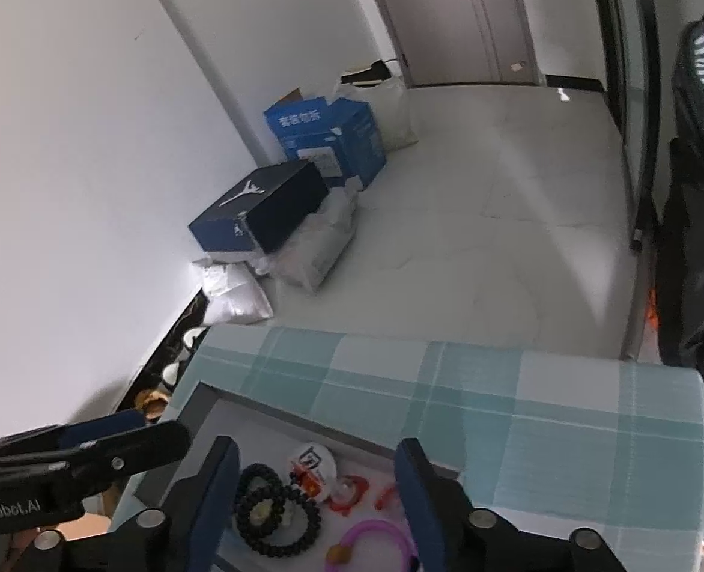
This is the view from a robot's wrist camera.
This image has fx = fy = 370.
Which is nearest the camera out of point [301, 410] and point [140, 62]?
Point [301, 410]
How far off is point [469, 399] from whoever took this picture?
About 227 millimeters
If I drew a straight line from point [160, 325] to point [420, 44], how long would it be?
About 2112 millimeters
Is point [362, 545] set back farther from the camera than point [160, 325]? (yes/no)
No
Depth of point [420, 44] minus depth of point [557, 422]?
About 1707 millimeters
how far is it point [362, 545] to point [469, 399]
About 115 millimeters
